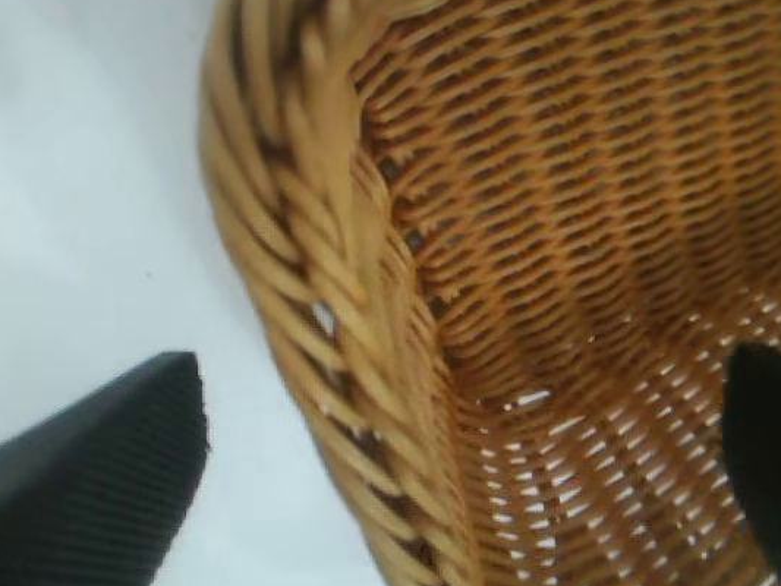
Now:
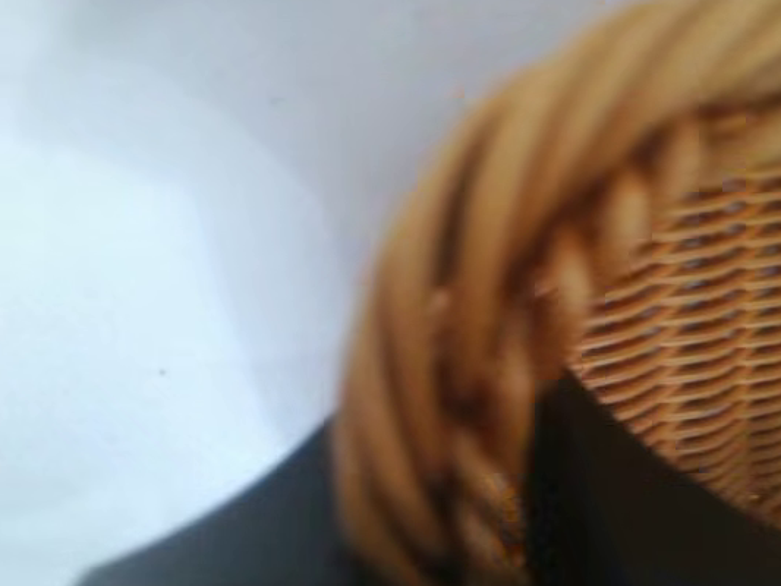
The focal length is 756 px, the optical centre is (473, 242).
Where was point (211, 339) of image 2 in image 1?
[185, 238]
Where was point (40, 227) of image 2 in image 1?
[33, 162]
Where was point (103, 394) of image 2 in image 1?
[108, 293]
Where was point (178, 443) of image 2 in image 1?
[176, 328]
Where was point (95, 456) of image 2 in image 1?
[112, 346]
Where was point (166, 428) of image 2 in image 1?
[164, 317]
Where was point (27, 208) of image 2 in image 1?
[20, 148]
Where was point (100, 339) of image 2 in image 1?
[97, 247]
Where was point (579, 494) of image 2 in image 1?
on the gripper
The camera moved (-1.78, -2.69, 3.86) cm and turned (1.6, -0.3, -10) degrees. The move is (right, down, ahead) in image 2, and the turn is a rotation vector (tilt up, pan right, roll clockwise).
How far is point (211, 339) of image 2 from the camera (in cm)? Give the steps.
Match in image 1: (185, 238)
Lens distortion: small
Corrected for the turn = (185, 238) rotated by (-1.6, 0.3, 10) degrees = (193, 210)
Disparity in y = 210 - 339 = -129 px
Pixels from centre = 210 - 242 = -32 px
Depth = (focal length * move down - pixels from centre * move ahead) / disparity = (756 * (-2.69) - (-32) * 3.86) / (-129) = (-2033.64 - (-123.52)) / (-129) = -1910.12 / (-129) = 14.8 cm
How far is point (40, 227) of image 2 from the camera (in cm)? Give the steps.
Match in image 1: (33, 162)
Lens distortion: small
Corrected for the turn = (33, 162) rotated by (-1.6, 0.3, 10) degrees = (59, 109)
Disparity in y = 109 - 227 = -118 px
Pixels from centre = 109 - 242 = -133 px
Depth = (focal length * move down - pixels from centre * move ahead) / disparity = (756 * (-2.69) - (-133) * 3.86) / (-118) = (-2033.64 - (-513.38)) / (-118) = -1520.26 / (-118) = 12.9 cm
